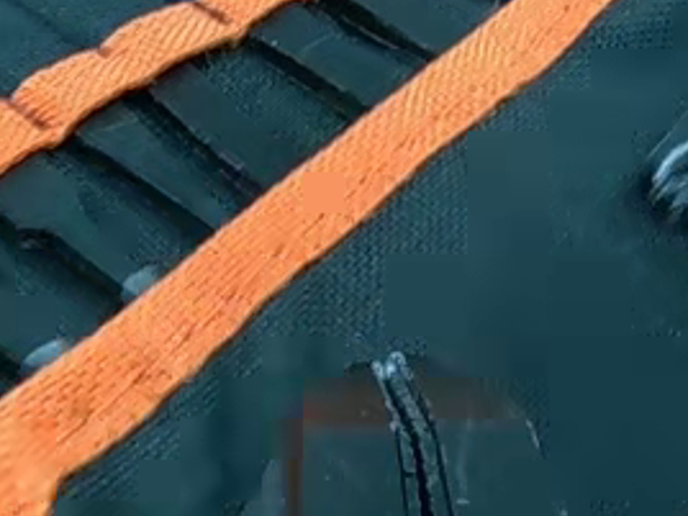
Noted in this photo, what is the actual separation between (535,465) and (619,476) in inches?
1.56

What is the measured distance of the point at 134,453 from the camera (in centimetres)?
10.0

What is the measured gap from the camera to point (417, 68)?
0.494 ft

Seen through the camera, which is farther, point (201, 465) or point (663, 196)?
point (663, 196)

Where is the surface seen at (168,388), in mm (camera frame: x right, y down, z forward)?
(-19, 14, 106)

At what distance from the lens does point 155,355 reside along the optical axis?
0.355 feet

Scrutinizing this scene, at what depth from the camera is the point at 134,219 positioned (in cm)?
12.4

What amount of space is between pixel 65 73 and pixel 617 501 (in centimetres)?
9.2

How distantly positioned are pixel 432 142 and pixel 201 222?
33mm

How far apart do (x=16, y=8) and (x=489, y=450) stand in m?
0.111

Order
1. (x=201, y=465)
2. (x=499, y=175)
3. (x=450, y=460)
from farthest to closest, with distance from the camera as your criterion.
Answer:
1. (x=499, y=175)
2. (x=201, y=465)
3. (x=450, y=460)

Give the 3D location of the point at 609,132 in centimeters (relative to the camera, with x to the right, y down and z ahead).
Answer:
(3.6, -1.7, 14.1)

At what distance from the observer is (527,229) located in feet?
0.422

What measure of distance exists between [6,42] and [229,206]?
0.046m

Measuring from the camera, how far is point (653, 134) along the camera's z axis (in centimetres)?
14.2

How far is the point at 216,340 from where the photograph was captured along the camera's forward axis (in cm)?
11.1

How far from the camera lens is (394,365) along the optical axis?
94 mm

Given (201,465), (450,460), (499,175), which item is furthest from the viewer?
(499,175)

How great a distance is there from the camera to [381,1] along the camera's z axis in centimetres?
16.3

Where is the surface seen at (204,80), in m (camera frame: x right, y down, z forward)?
(-0.020, -0.025, 0.146)

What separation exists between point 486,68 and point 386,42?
2.1 centimetres

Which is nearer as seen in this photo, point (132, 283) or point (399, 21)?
point (132, 283)

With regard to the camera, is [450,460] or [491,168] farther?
[491,168]
